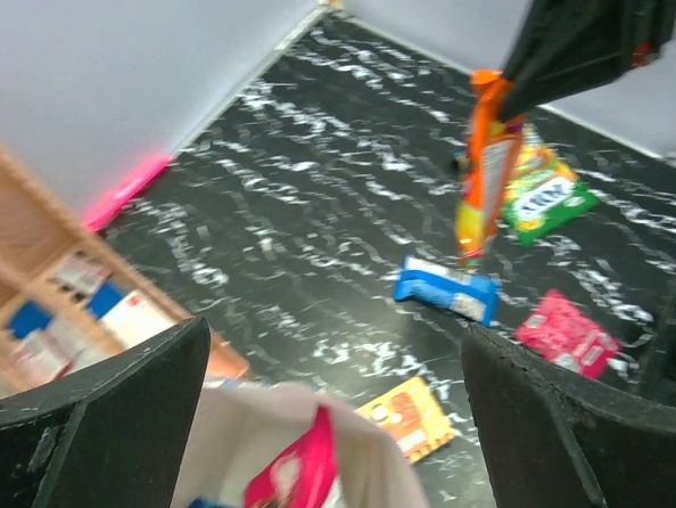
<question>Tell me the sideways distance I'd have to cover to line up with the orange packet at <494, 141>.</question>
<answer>The sideways correction needed to align the end effector with the orange packet at <494, 141> is 4.5 in right.</answer>
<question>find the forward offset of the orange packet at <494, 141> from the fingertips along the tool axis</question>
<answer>Depth-wise, along the approach, the orange packet at <494, 141> lies in front of the fingers by 7.9 in.</answer>
